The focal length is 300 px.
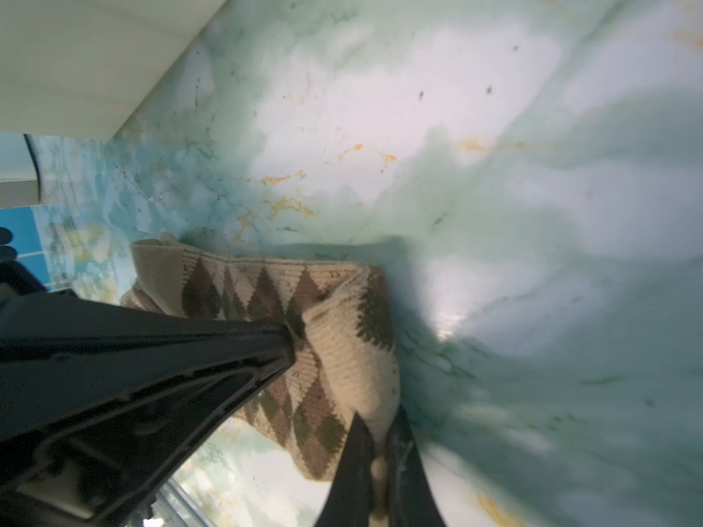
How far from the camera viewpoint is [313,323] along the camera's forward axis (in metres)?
0.090

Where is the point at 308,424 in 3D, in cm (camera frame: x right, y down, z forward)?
(-1.6, 6.0, 12.0)

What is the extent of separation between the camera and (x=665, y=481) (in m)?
0.060

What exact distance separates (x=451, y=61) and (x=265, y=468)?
202 mm

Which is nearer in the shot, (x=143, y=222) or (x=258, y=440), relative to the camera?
(x=258, y=440)

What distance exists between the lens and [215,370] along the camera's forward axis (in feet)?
0.330

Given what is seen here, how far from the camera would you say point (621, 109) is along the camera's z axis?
0.053 meters

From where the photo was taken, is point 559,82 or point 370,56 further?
point 370,56

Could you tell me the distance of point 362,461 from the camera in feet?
0.231

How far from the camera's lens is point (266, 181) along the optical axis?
4.91 inches

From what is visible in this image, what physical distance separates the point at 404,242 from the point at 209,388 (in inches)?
3.39

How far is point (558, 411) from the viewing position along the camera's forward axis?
0.071m

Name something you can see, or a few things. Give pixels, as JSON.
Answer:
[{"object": "socks", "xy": [339, 356]}]

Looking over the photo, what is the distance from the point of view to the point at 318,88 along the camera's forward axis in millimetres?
98

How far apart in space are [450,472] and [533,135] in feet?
0.318

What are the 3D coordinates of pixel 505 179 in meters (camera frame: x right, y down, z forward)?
(0.037, -0.019, 0.068)

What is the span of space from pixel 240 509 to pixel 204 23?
0.867 ft

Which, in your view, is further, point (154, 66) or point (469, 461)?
point (154, 66)
